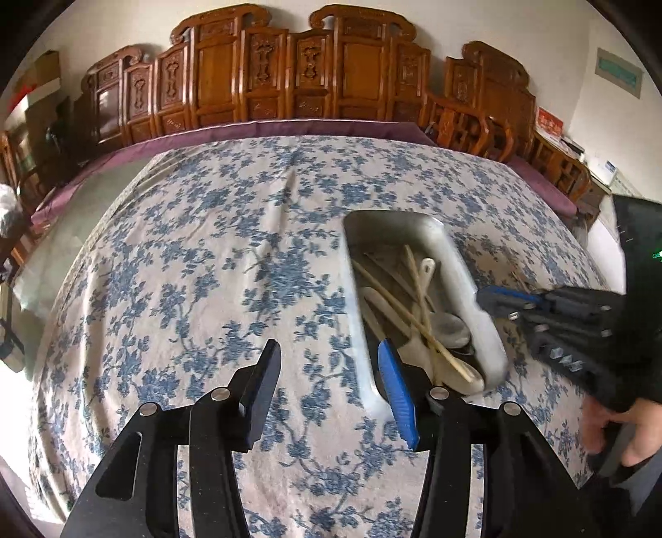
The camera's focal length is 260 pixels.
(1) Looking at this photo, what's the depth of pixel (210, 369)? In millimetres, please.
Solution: 204
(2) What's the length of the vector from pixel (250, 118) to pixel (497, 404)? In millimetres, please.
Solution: 1339
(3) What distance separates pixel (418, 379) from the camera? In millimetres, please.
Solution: 88
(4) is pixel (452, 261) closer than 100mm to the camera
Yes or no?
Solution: no
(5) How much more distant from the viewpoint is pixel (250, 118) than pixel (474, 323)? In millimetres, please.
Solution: 788
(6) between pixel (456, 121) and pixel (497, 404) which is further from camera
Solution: pixel (456, 121)
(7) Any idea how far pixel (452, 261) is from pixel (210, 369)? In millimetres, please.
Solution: 266
